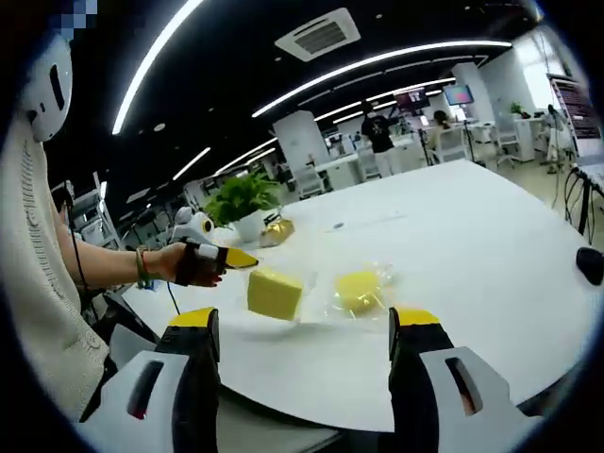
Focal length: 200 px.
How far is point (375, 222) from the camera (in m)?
0.617
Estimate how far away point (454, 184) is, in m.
0.602
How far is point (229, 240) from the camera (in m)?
1.187
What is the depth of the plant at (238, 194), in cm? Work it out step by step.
Real size ≈ 18.9 cm
Endpoints: (232, 177), (247, 215)
Apparent size = √((247 - 232)² + (215 - 177)²) = 41 px
Depth = focal length × real size / apparent size = 200 × 18.9 / 41 = 92.2 cm
